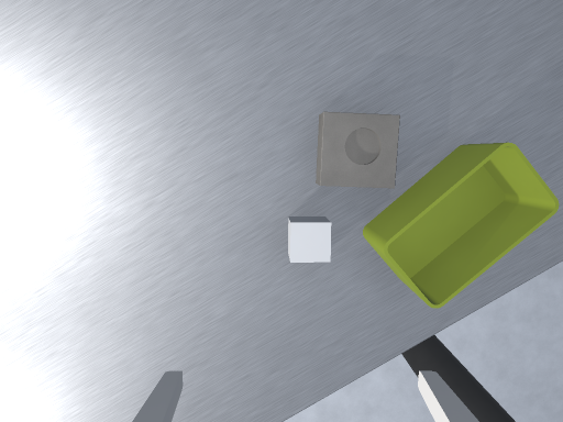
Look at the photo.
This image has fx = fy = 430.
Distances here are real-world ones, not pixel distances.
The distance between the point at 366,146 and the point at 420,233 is 11 cm.
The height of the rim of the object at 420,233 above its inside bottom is 7 cm.
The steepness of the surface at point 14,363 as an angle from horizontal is 0°.
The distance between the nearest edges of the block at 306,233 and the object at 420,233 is 4 cm.
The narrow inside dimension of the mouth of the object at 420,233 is 7 cm.
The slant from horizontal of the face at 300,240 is 0°.
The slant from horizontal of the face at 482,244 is 90°.
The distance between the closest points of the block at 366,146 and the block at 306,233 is 3 cm.
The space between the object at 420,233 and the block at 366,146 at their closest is 2 cm.
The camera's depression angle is 82°.
